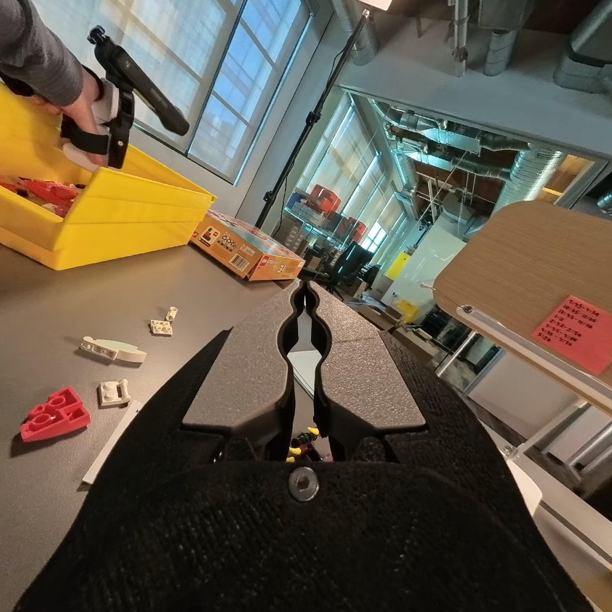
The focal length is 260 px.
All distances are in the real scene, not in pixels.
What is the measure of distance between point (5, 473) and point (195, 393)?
10.9 centimetres

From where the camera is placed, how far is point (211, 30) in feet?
7.790

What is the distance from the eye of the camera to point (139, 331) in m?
0.219

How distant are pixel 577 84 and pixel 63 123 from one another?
3.307 m

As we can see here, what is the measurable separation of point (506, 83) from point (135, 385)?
137.10 inches

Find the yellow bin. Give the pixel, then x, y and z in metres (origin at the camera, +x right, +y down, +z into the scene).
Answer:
(132, 218), at (-0.184, -0.093, 0.273)

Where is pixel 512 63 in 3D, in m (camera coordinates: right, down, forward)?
(1.815, -2.134, 2.258)

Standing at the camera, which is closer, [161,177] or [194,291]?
[194,291]

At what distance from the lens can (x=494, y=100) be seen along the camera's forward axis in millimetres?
2322

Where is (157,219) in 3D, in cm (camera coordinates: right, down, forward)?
(-18.5, -10.8, 32.2)

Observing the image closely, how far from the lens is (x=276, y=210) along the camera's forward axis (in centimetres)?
374.0

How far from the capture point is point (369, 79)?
2.916m

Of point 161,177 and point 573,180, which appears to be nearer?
point 161,177

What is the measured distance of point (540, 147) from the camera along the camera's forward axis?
9.162ft

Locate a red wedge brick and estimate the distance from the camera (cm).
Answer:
(54, 418), 13.1 cm

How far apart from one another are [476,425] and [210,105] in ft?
11.792

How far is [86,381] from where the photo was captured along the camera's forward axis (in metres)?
0.157

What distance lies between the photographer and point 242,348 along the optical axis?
8.8 centimetres

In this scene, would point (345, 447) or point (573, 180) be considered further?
point (573, 180)
